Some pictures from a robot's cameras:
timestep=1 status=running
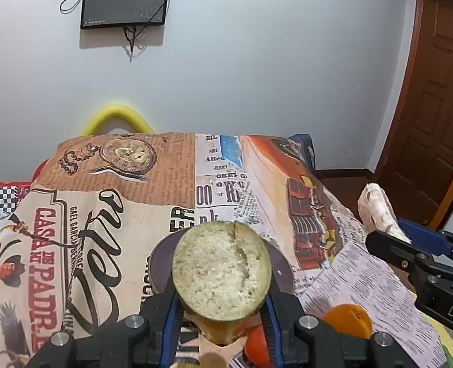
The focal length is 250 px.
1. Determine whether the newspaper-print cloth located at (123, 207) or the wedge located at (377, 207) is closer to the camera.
Closer: the wedge
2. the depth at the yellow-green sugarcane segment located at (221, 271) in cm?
8.6 cm.
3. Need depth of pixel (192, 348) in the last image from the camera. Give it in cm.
The depth is 23.0 cm.
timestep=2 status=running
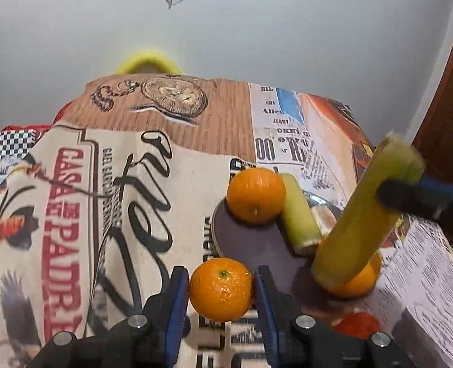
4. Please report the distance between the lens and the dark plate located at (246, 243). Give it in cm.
25.6 cm or so.
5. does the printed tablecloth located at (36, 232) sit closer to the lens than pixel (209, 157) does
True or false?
true
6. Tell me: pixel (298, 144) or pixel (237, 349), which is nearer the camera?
Pixel (237, 349), by the look of it.
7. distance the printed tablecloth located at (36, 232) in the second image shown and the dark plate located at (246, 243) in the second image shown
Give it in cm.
The distance is about 21.4 cm.
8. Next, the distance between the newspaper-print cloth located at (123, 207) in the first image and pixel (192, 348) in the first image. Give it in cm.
It comes to 26.7 cm.
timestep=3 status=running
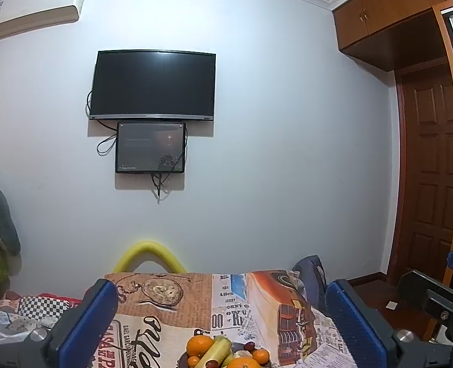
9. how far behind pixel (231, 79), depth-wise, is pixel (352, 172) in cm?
I'd say 30.6 cm.
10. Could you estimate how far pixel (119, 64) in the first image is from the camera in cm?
107.0 cm.
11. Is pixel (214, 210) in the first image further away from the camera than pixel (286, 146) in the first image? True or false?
false
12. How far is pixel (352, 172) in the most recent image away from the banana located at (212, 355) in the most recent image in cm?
183.0 cm or so.
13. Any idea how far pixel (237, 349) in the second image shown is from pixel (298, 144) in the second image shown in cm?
They're about 34.9 cm apart.
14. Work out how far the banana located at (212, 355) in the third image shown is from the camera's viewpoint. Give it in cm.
Roughly 41.0 cm from the viewpoint.
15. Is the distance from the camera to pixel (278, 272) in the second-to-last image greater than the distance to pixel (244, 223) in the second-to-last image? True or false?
false
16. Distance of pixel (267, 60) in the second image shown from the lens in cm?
The depth is 121.8 cm.
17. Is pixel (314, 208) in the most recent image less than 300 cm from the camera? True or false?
true
